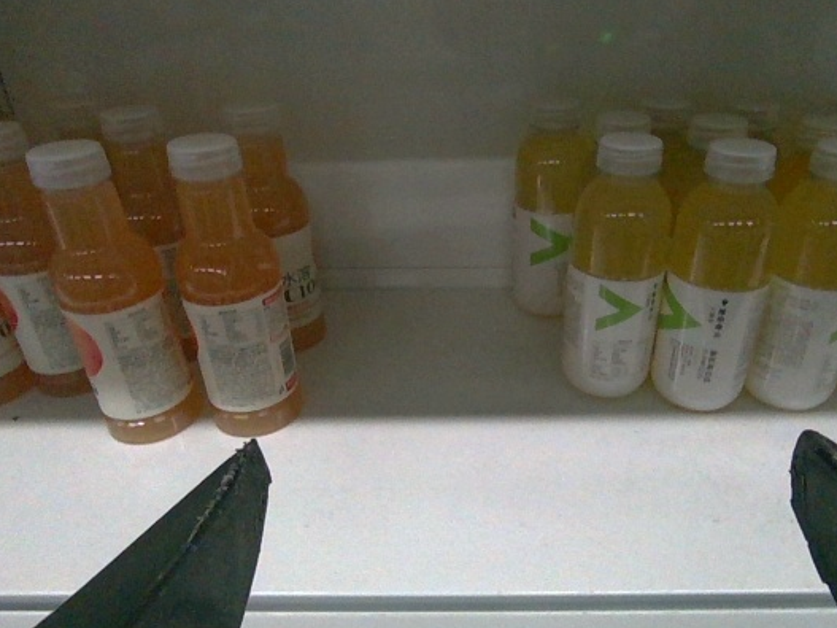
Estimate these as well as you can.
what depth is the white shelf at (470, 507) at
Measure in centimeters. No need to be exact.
About 38 centimeters
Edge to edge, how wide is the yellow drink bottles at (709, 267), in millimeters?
About 62 millimeters
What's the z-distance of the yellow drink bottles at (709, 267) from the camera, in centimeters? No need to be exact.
About 40 centimeters
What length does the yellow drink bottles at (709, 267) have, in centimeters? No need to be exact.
About 18 centimeters
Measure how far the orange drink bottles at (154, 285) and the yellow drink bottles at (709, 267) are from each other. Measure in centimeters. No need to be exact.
About 34 centimeters
